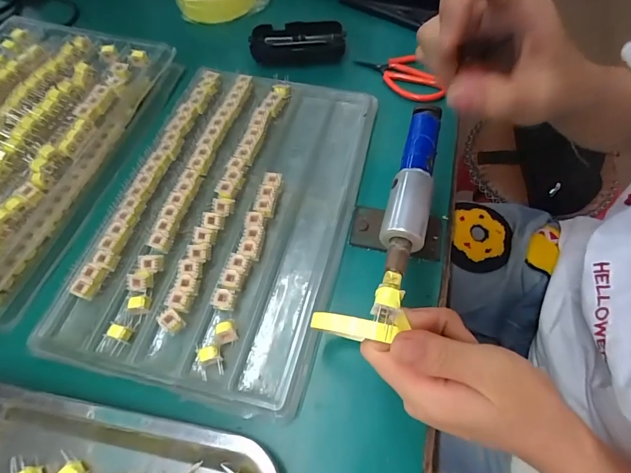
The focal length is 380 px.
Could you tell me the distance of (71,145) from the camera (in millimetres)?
359

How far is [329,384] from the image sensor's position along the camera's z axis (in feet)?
0.928

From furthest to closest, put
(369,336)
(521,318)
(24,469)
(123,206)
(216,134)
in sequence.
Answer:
(521,318), (216,134), (123,206), (24,469), (369,336)

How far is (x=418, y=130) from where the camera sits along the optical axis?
236mm

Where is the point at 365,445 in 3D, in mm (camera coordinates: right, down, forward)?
(36, 146, 265)

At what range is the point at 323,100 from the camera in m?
0.416

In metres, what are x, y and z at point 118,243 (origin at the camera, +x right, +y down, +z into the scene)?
(-0.165, 0.005, 0.331)

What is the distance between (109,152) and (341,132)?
236 millimetres

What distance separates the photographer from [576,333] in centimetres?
35.5

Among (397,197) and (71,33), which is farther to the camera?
(71,33)

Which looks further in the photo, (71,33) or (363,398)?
(71,33)

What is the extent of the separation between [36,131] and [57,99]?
0.038 meters

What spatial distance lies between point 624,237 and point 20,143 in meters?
0.531

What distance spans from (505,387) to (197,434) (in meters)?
0.196

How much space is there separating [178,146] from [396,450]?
0.329m

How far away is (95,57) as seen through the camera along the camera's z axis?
0.438 metres

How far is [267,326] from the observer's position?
302 mm

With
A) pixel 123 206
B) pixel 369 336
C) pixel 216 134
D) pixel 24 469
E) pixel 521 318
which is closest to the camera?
pixel 369 336

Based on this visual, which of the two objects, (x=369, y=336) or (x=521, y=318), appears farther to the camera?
(x=521, y=318)

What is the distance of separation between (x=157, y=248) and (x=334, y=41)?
1.059ft

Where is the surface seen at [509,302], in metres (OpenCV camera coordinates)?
(0.235, 0.080, 0.443)

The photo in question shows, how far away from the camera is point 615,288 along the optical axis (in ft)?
0.969

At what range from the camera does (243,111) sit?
1.352 ft
